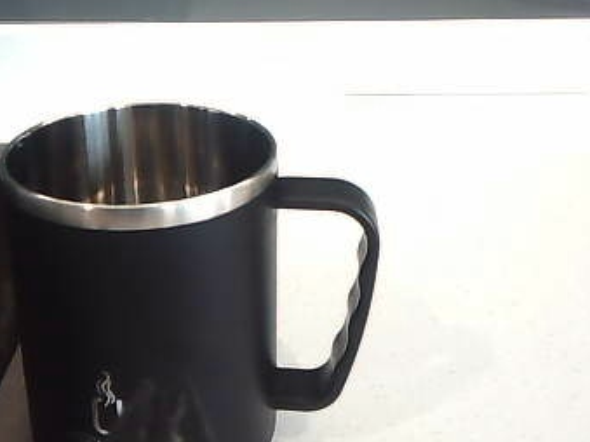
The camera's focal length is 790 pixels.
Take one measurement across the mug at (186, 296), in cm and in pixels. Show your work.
True size ≈ 10.7 cm
Edges: (19, 317), (376, 273)
Size in the image = √((376 - 19)² + (317 - 273)²) = 360 px
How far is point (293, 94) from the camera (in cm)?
61.9
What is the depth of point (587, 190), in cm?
46.3
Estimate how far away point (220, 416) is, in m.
0.236
